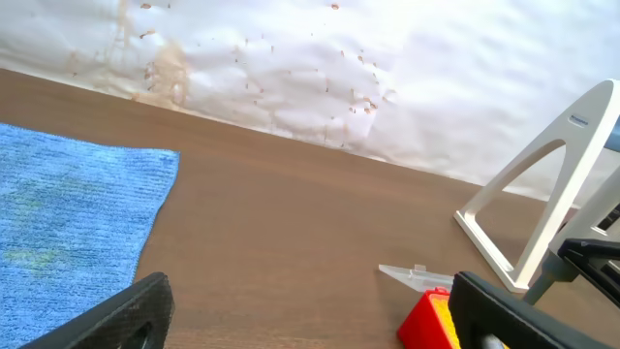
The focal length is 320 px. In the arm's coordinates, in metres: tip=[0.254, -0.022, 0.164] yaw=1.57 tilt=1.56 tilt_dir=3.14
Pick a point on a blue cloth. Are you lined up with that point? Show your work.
Blue cloth: pixel (58, 223)
Where the gripper would land if lowered straight down: below the image
Error right in the image ≈ -0.193 m
Error up in the image ≈ 0.150 m
Image right, in the arm's axes = (cos(yaw), sin(yaw)) = (cos(1.57), sin(1.57)) = (0.001, 1.000)
Image up, in the arm's axes = (-sin(yaw), cos(yaw)) = (-1.000, 0.001)
Move = error right * image right + error up * image up = -0.193 * (0.001, 1.000) + 0.150 * (-1.000, 0.001) = (-0.150, -0.193) m
New position = tip + move = (0.254, -0.022) + (-0.150, -0.193) = (0.104, -0.215) m
Length of the move = sqrt((-0.150)^2 + (-0.193)^2) = 0.244 m
Lined up (within 0.02 m)? 0.244 >= 0.02, so no
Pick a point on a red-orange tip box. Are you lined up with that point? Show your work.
Red-orange tip box: pixel (432, 320)
Where the gripper would land if lowered straight down: below the image
Error right in the image ≈ 0.145 m
Error up in the image ≈ 0.114 m
Image right, in the arm's axes = (cos(yaw), sin(yaw)) = (cos(1.57), sin(1.57)) = (0.001, 1.000)
Image up, in the arm's axes = (-sin(yaw), cos(yaw)) = (-1.000, 0.001)
Move = error right * image right + error up * image up = 0.145 * (0.001, 1.000) + 0.114 * (-1.000, 0.001) = (-0.114, 0.145) m
New position = tip + move = (0.254, -0.022) + (-0.114, 0.145) = (0.140, 0.123) m
Length of the move = sqrt((-0.114)^2 + 0.145^2) = 0.184 m
Lined up (within 0.02 m)? 0.184 >= 0.02, so no
